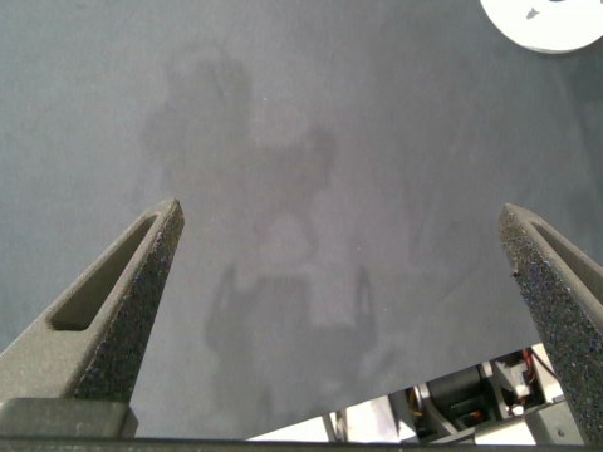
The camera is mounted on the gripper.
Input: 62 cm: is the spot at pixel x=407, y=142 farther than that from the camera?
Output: No.
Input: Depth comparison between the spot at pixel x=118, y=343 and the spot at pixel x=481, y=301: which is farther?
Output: I'd go with the spot at pixel x=481, y=301.
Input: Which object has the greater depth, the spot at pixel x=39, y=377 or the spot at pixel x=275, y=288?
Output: I'd go with the spot at pixel x=275, y=288.
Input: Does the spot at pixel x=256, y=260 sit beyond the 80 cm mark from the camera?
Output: No.
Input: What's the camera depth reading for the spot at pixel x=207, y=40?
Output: About 34.1 cm from the camera.
